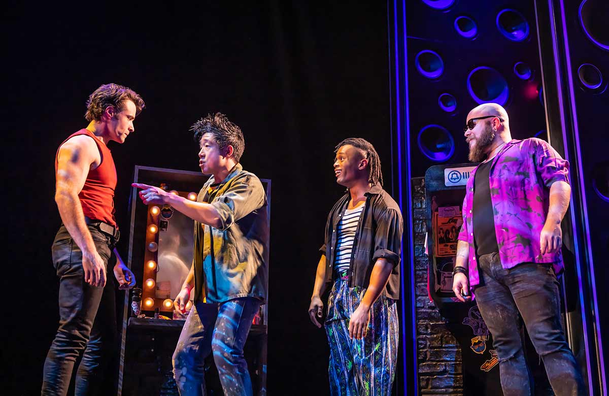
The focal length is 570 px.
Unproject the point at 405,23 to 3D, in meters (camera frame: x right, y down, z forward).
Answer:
(0.65, -1.13, 3.70)

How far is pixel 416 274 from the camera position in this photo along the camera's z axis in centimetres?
343

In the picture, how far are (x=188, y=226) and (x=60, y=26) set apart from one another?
160 cm

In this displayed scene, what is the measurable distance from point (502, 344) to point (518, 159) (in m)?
0.82

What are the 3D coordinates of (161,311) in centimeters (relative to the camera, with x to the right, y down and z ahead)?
(-96, 76, 381)

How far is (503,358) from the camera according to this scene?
2354 millimetres

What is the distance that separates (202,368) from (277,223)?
192cm

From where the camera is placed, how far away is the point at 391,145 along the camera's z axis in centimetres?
373

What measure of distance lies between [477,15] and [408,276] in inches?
67.5

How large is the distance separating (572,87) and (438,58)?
0.84 metres

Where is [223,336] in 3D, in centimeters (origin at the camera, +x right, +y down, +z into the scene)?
(-35, 61, 250)

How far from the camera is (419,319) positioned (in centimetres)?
335

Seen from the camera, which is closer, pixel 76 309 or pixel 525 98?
pixel 76 309

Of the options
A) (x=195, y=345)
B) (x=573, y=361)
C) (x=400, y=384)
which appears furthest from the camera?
(x=400, y=384)

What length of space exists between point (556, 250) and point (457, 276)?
480mm

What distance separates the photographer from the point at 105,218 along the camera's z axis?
274cm

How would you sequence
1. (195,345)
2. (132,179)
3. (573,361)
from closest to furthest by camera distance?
(573,361), (195,345), (132,179)

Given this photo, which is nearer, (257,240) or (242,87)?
(257,240)

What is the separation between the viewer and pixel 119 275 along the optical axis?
9.28ft

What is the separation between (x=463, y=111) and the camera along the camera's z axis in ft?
11.4

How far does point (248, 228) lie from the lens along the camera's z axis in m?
2.79

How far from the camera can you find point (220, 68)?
14.1 ft

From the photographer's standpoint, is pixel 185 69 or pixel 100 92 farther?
pixel 185 69
